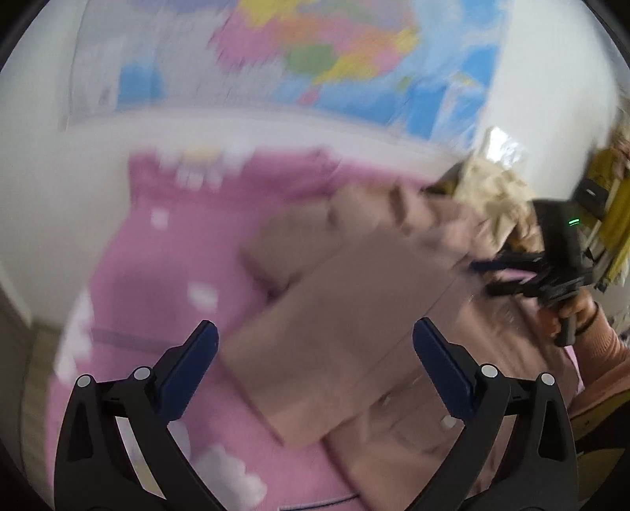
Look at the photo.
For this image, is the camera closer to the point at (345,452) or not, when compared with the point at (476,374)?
no

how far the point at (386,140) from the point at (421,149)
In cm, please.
8.9

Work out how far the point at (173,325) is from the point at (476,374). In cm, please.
22.4

